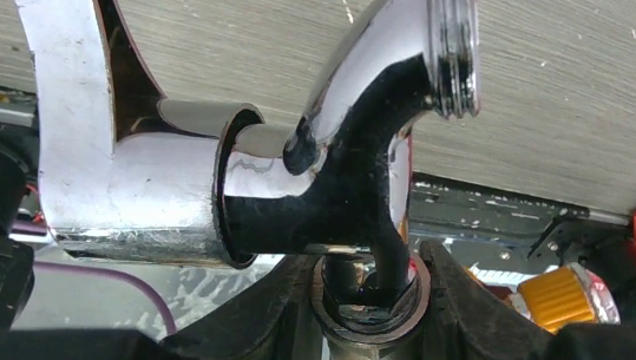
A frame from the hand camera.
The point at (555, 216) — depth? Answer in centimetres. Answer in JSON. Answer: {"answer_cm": 52}
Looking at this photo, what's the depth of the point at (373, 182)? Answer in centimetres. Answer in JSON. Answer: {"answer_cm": 9}
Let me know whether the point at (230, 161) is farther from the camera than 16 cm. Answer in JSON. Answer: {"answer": false}
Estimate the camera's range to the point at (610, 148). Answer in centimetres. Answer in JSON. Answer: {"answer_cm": 46}
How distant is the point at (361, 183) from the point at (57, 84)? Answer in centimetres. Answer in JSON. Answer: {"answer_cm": 5}
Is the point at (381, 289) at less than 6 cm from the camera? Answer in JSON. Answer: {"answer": false}
